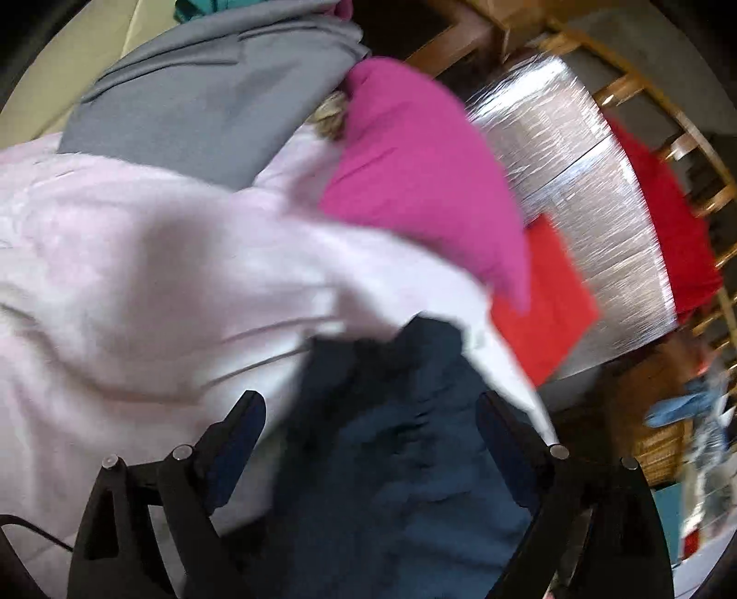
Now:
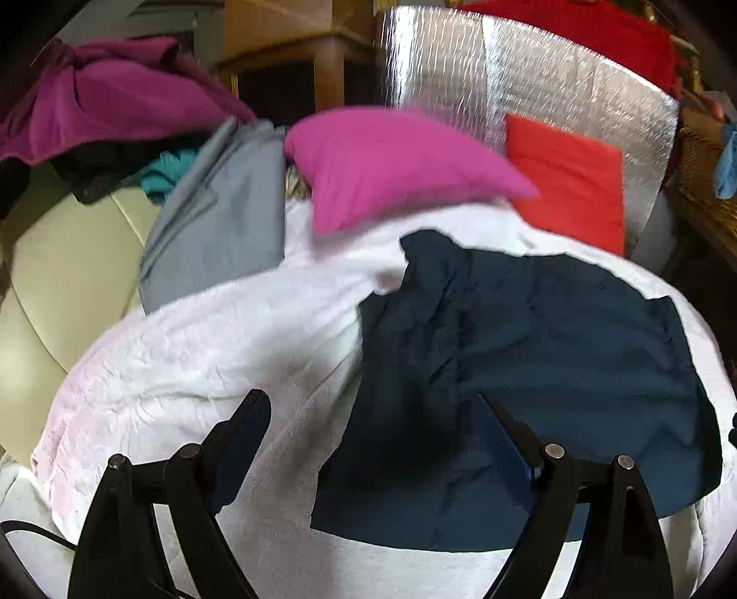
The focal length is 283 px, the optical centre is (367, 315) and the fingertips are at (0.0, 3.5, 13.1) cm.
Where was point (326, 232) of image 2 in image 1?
[327, 211]
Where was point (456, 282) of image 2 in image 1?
[440, 396]
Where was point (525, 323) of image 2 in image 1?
[471, 475]
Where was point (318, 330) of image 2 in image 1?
[240, 334]
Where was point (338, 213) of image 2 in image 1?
[361, 202]
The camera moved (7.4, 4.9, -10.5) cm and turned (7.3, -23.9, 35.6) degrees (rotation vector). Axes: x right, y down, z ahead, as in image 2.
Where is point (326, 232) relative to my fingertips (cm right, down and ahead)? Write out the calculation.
Same point in image 1: (327, 211)
Lens distortion: small
Corrected for the turn = (327, 211) rotated by (-7.3, 23.9, -35.6) degrees = (398, 255)
Shift in x = 398 − 326 = 72 px
Pixels from centre = 398 − 367 = 31 px
Depth = (focal length × move right − pixels from centre × move ahead) / shift = (283 × 7.4 − 31 × (-10.5)) / 72 = (2094.2 − (-325.5)) / 72 = 2419.7 / 72 = 33.6 cm
Right of the camera ≈ -5.0 cm
Down from the camera ≈ -10.2 cm
From the fingertips = (right, down, depth) − fingertips = (-5.0, -10.2, 33.6) − (0.0, 3.5, 13.1) = (-5.0, -13.7, 20.5) cm
Is that point where the fingertips would close? no
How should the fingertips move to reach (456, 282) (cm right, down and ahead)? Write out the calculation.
Same point in image 1: (440, 396)
Lens distortion: small
Corrected for the turn = (440, 396) rotated by (-7.3, 23.9, -35.6) degrees = (652, 342)
Shift in x = 652 − 456 = 196 px
Pixels from centre = 652 − 367 = 285 px
Depth = (focal length × move right − pixels from centre × move ahead) / shift = (283 × 7.4 − 285 × (-10.5)) / 196 = (2094.2 − (-2992.5)) / 196 = 5086.7 / 196 = 26.0 cm
Right of the camera ≈ 8.5 cm
Down from the camera ≈ -3.1 cm
From the fingertips = (right, down, depth) − fingertips = (8.5, -3.1, 26.0) − (0.0, 3.5, 13.1) = (8.5, -6.6, 12.9) cm
Is that point where the fingertips would close? no
